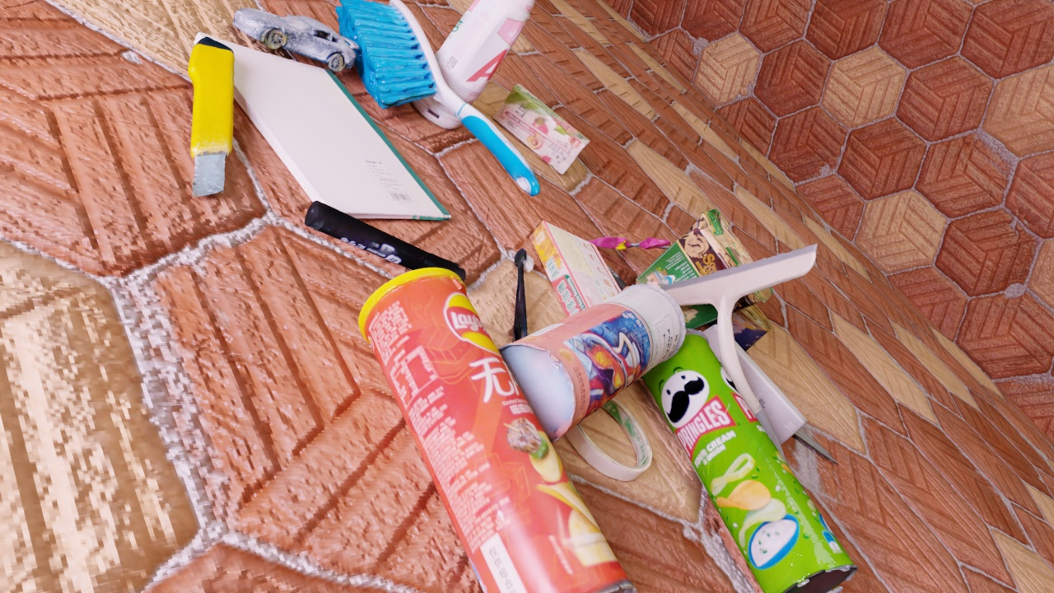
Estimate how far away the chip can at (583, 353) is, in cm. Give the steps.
Edge pixels: (525, 395), (680, 308)
Real size across the view ≈ 13.2 cm
Size in the image = √((680 - 525)² + (395 - 308)²) = 178 px
Focal length ≈ 760 px
Distance = focal length · real size / size in the image = 760 · 13.2 / 178 = 56.4 cm
